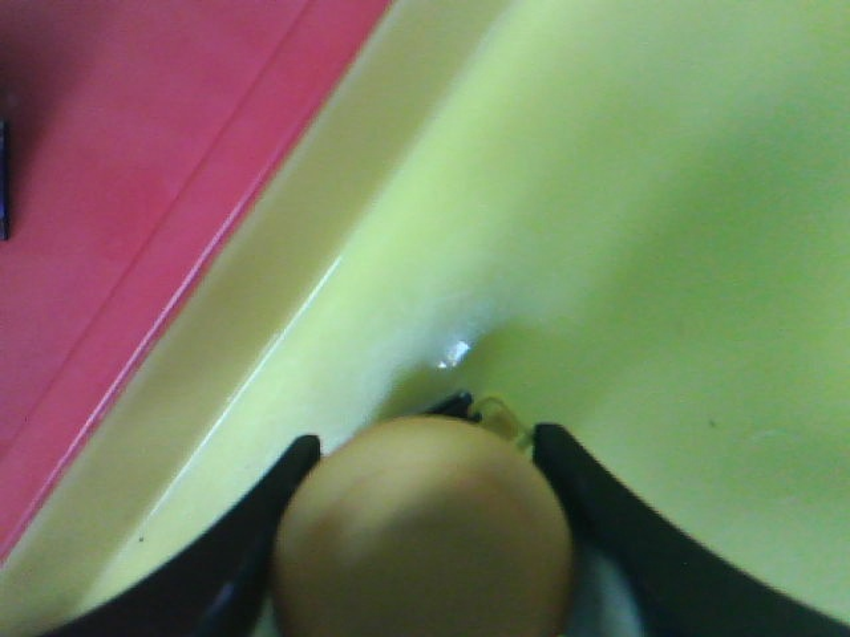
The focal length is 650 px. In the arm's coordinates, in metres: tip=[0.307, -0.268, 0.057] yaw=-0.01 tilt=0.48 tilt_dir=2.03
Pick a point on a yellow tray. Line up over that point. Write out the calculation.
Yellow tray: at (567, 209)
Spot straight below the gripper: (433, 480)
Gap right in the picture ≈ 0.025 m
Gap up in the picture ≈ 0.053 m
Picture right, in the arm's axes = (cos(yaw), sin(yaw)) = (cos(-0.01), sin(-0.01)) = (1.000, -0.010)
Picture up, in the arm's axes = (-sin(yaw), cos(yaw)) = (0.010, 1.000)
Move = gap right * picture right + gap up * picture up = 0.025 * (1.000, -0.010) + 0.053 * (0.010, 1.000) = (0.026, 0.053) m
Goal = tip + move = (0.307, -0.268) + (0.026, 0.053) = (0.333, -0.215) m
Length of the move = sqrt(0.026^2 + 0.053^2) = 0.059 m
Lined up before the move (within 0.02 m)? 0.059 >= 0.02, so no
